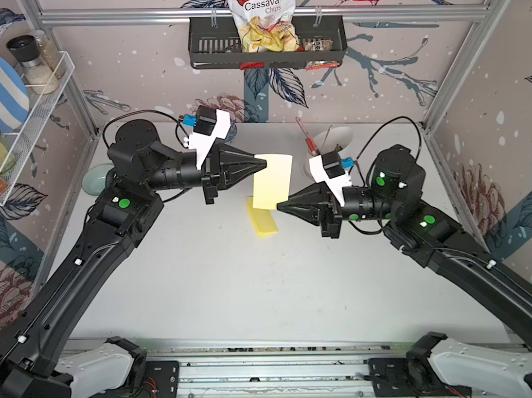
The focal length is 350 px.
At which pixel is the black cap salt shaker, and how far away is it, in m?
(42, 82), 0.847 m
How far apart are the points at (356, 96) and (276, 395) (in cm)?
91.9
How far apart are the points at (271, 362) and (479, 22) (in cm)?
102.3
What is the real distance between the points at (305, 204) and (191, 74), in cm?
70.4
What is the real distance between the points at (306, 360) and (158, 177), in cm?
56.2
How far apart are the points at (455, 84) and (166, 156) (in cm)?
102.4
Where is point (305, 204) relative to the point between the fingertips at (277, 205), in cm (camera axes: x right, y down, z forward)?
4.2, -0.5, -3.0
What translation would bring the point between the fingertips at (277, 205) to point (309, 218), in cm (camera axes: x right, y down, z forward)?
5.4, 2.3, -0.4
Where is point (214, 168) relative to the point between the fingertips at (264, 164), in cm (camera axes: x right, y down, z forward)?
-7.7, 0.5, -4.8
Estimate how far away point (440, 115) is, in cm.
121.3
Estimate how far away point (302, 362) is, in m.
0.786
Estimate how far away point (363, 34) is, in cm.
104.8
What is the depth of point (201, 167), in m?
0.525
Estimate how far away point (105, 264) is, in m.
0.545
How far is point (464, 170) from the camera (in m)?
1.098
